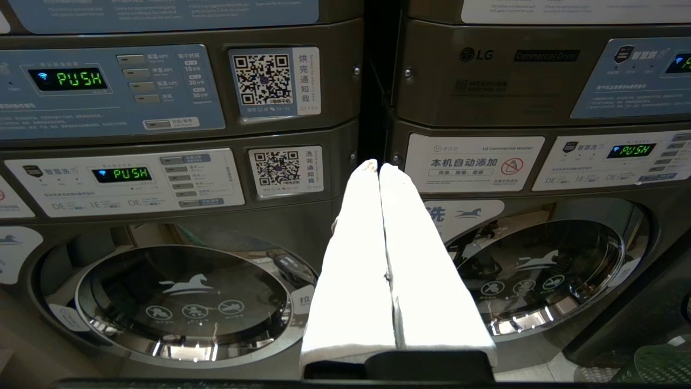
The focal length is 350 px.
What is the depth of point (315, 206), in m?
0.580
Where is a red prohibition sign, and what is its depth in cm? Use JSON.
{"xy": [512, 166], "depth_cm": 54.0}
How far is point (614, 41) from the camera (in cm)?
40.8
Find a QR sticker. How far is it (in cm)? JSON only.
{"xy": [262, 69], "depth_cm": 40.8}
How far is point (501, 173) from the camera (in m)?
0.548
